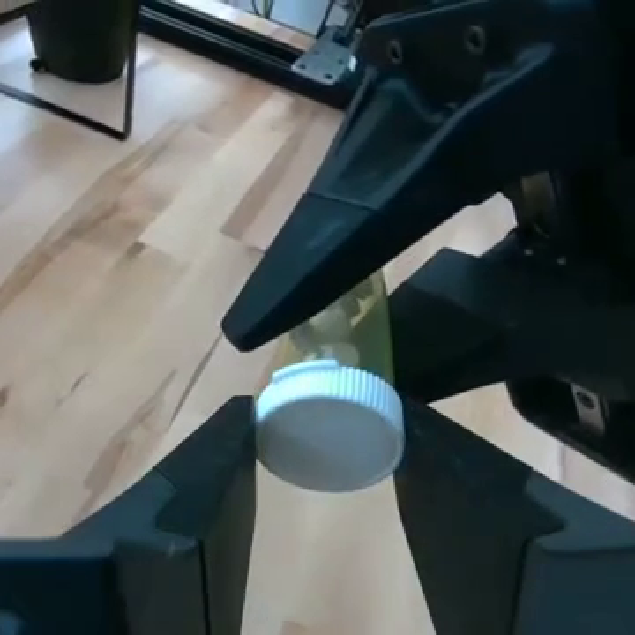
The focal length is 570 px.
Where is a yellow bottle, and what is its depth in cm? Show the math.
Position in the image: (328, 403)
Edge pixels: (260, 395), (391, 377)
Span in pixels = √((391 - 260)² + (395 - 377)²) = 132 px
True span ≈ 2.3 cm
Depth = focal length × true span / span in pixels = 570 × 2.3 / 132 = 9.9 cm
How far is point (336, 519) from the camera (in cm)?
29.0
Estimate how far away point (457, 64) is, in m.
0.107
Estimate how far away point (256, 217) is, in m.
0.450
